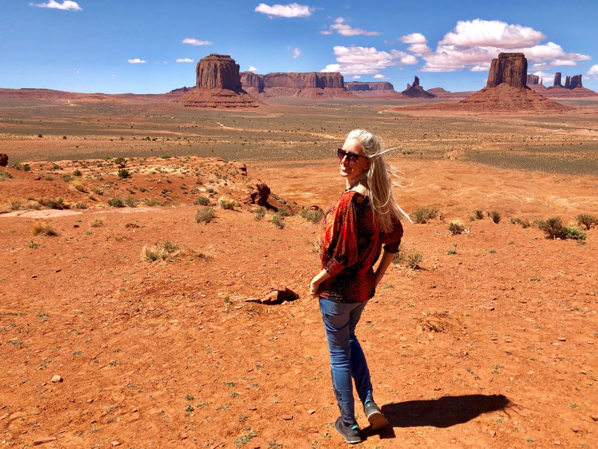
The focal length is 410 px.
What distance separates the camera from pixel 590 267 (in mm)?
6438

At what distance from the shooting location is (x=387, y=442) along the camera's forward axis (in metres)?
2.84

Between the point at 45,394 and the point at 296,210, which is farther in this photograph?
the point at 296,210

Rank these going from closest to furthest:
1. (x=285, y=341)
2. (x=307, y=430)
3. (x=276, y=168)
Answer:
(x=307, y=430)
(x=285, y=341)
(x=276, y=168)

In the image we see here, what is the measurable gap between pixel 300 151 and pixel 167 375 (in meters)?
44.2

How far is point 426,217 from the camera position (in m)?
12.4

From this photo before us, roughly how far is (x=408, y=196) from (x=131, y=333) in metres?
19.7

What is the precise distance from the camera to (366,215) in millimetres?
2551

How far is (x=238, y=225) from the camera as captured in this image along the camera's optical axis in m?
10.8

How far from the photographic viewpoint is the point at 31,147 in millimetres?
43562

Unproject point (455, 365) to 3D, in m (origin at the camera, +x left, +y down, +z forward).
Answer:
(-1.49, 1.34, 3.86)

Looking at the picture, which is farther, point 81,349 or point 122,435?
point 81,349

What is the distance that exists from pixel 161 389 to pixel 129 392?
293mm

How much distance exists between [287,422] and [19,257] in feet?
24.8

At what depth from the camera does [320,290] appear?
8.89 ft

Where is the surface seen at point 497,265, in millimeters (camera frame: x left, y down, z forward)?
(-3425, 699, 7008)

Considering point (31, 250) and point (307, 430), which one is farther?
point (31, 250)

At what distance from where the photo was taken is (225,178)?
22.2 metres

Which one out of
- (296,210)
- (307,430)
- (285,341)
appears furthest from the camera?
(296,210)

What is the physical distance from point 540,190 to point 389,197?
26546 mm

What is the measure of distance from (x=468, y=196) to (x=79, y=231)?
19.6 meters

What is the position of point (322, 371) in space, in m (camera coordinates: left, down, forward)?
(-0.23, 1.43, 3.96)

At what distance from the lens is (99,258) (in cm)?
813
